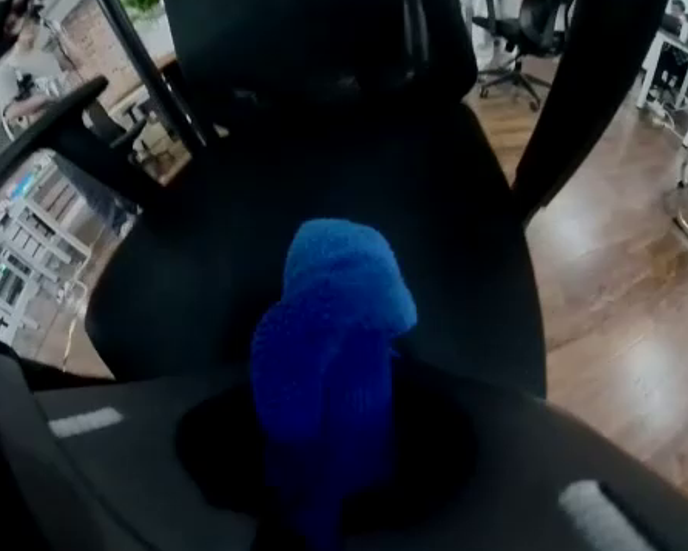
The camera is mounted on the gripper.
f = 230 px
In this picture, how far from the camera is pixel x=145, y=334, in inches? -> Somewhere near 8.2in.
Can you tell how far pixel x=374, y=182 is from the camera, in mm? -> Pixel x=374, y=182 sits about 239mm away.
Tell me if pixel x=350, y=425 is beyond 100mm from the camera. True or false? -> False.
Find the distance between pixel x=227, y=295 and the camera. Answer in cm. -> I'd say 21.1cm.
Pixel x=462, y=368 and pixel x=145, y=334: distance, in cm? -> 30.0cm
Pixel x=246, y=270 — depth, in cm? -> About 22.0cm.
